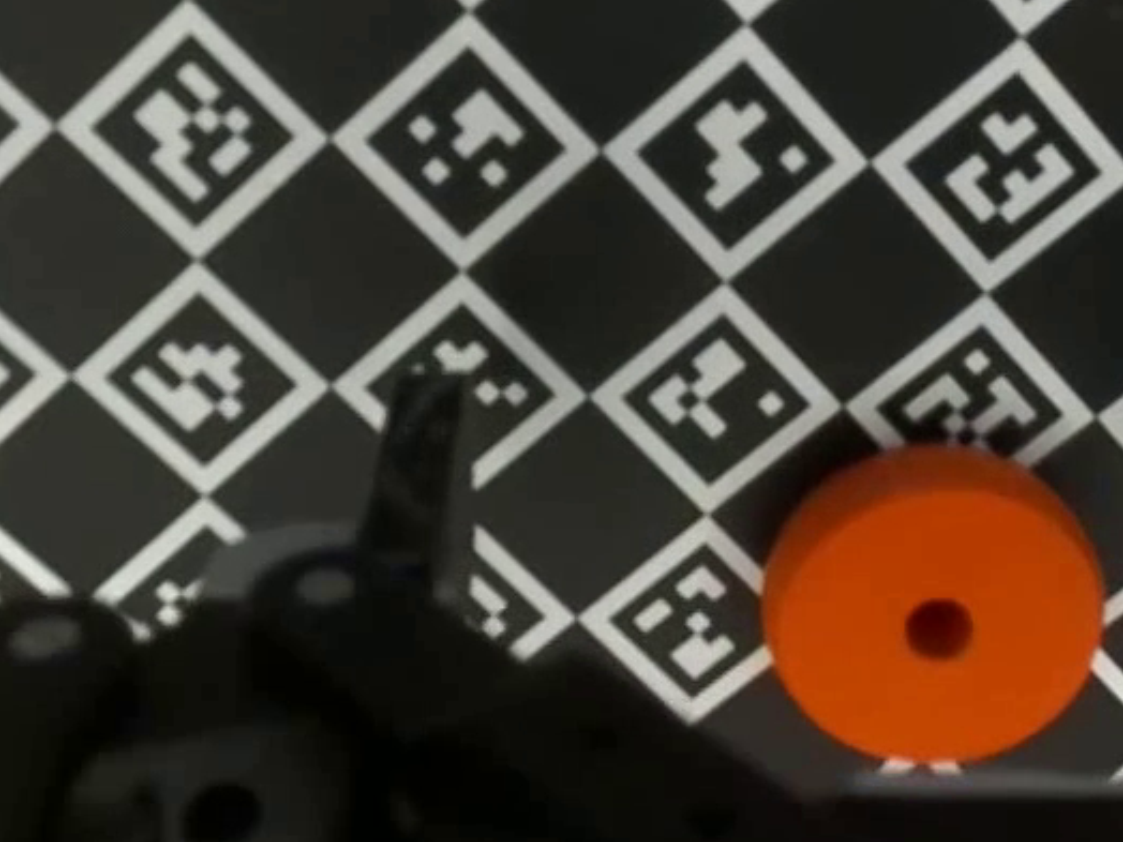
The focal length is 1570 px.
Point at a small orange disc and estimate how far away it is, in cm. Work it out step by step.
Pixel: (933, 570)
Opposite edges: (764, 605), (1102, 605)
Apparent size = 1102 - 764 = 338 px
True size ≈ 3.6 cm
Depth = focal length · true size / apparent size = 1570 · 3.6 / 338 = 16.7 cm
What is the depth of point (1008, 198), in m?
0.166
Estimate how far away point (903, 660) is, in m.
0.171
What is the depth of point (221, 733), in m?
0.110
